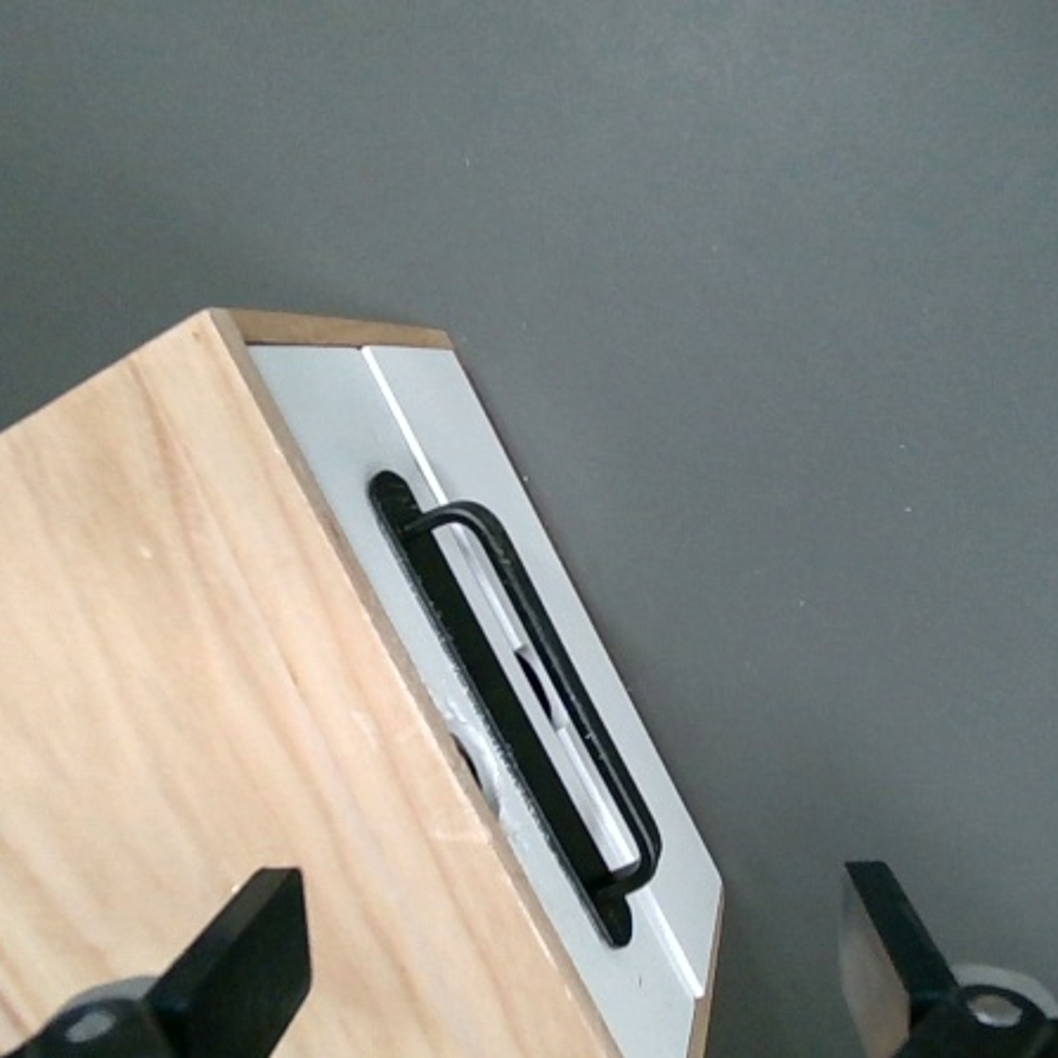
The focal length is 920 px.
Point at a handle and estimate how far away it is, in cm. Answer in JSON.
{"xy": [609, 886], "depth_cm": 36.3}
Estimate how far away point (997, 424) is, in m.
0.452
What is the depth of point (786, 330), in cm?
45.8
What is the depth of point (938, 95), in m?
0.425
